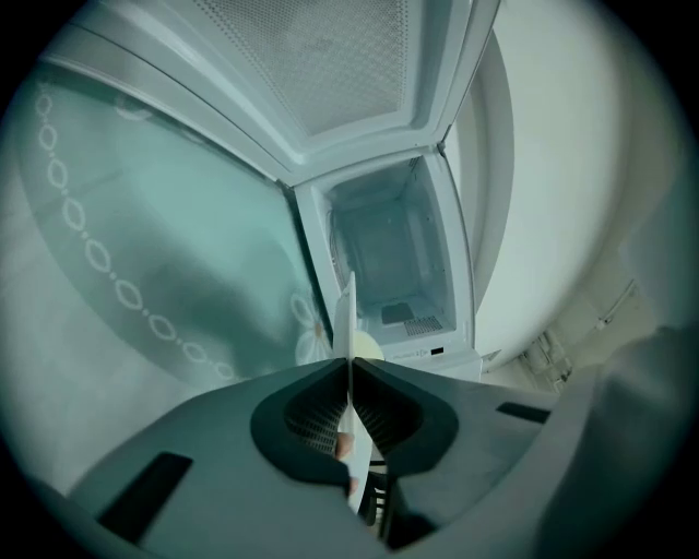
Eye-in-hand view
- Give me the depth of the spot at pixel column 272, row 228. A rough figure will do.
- Roughly 0.20 metres.
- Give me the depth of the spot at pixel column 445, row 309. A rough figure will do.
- Roughly 0.29 metres.
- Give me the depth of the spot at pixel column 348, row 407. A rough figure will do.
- Roughly 0.10 metres.
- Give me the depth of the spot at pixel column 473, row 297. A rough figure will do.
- Roughly 0.22 metres.
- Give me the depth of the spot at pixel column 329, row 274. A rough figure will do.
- Roughly 0.26 metres.
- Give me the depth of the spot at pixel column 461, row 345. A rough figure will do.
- Roughly 0.24 metres.
